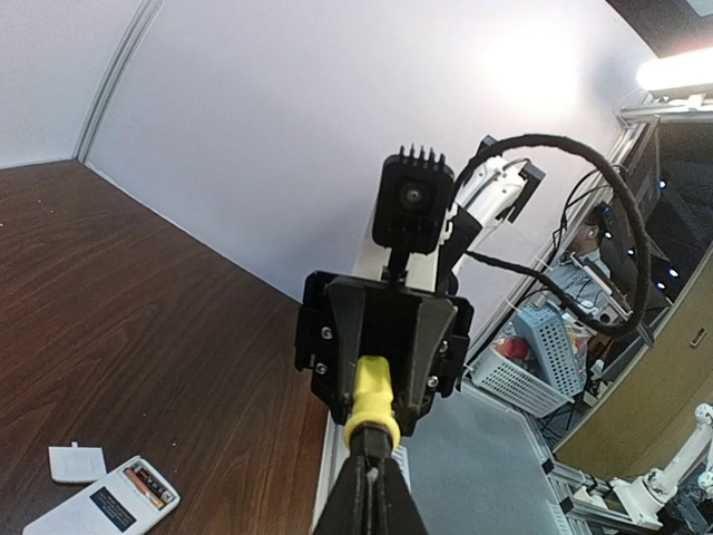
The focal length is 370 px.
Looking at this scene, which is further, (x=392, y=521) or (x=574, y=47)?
(x=574, y=47)

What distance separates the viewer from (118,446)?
0.26 m

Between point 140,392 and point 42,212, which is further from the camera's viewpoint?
point 42,212

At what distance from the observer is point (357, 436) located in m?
0.11

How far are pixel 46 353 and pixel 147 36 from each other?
704 mm

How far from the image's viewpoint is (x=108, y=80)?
0.61 meters

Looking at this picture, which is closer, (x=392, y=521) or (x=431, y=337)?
(x=392, y=521)

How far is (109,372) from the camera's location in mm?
319

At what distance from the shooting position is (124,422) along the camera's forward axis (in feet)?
0.93

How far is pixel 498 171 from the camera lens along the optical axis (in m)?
0.42

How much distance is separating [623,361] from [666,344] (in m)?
0.49

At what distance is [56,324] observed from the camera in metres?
0.31

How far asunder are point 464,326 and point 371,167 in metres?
0.53

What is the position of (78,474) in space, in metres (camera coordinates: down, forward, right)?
(0.156, 0.210, -0.230)

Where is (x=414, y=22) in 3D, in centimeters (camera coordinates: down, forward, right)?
(-48.8, 60.0, 9.3)

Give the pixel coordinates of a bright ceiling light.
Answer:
(680, 69)

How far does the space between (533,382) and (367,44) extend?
0.84 metres

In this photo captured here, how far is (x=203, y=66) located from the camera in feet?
2.07
